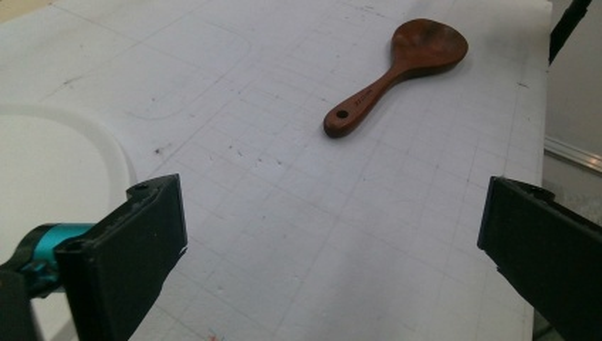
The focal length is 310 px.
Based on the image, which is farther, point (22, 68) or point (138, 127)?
point (22, 68)

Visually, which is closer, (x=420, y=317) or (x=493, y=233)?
(x=493, y=233)

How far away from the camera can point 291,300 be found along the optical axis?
0.170 meters

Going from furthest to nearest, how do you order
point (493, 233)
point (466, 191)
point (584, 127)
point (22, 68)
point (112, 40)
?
point (584, 127) > point (112, 40) > point (22, 68) > point (466, 191) > point (493, 233)

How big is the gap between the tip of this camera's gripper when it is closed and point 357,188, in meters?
0.109

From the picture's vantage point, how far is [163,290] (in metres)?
0.167

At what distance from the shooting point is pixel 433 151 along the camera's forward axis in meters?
0.244

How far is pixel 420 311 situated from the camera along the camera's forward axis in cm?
17.2

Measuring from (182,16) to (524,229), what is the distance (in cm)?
36.7

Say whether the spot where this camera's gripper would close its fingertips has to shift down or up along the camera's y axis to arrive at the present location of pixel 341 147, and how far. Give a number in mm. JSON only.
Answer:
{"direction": "up", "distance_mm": 26}

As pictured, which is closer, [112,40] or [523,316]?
[523,316]

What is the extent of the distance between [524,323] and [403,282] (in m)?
0.069

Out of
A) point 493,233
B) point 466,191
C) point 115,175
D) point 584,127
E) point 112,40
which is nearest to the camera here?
point 493,233

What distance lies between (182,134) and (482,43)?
0.340 metres

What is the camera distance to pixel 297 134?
0.244 meters

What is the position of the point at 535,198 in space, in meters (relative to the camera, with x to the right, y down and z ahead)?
(0.060, 0.007, 0.078)

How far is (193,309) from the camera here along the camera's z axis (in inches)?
6.43

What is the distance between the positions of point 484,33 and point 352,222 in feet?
1.040

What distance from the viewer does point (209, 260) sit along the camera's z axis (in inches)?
7.06

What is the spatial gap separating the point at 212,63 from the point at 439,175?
22.3 centimetres

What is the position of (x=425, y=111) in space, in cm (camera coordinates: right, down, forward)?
(11.0, -5.2, 27.2)

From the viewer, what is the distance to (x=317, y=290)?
17.4 centimetres

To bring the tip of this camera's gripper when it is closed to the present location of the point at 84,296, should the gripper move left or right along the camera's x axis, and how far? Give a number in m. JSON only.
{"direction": "left", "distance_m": 0.049}

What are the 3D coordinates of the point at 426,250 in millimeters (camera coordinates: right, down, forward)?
(79, 50, 194)

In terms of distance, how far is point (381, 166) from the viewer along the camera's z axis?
0.231 m

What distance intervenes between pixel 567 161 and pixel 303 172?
1.303m

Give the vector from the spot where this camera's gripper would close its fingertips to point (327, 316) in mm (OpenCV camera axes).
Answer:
(5, 71, 53)
